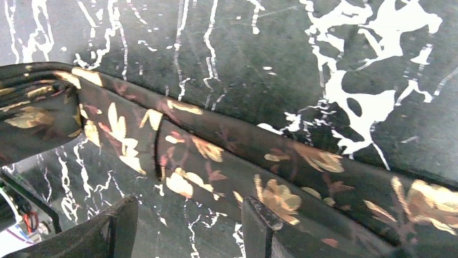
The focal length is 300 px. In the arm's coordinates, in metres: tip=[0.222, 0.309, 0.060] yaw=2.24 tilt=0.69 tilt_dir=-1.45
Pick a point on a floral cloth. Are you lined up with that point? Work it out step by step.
Floral cloth: at (218, 160)
Where the gripper would land if lowered vertically: (226, 170)
Error right in the picture ≈ -0.006 m
Error up in the picture ≈ 0.006 m
Picture right, in the arm's axes = (cos(yaw), sin(yaw)) = (cos(2.24), sin(2.24)) = (-0.620, 0.784)
Picture up, in the arm's axes = (-sin(yaw), cos(yaw)) = (-0.784, -0.620)
Move = error right × picture right + error up × picture up = -0.006 × (-0.620, 0.784) + 0.006 × (-0.784, -0.620) = (-0.001, -0.008) m
Goal = tip + move = (0.222, 0.309) + (-0.001, -0.008) = (0.221, 0.301) m
Length of the move = √((-0.001)² + (-0.008)²) = 0.008 m
Lined up (within 0.02 m)? 0.008 < 0.02, so yes
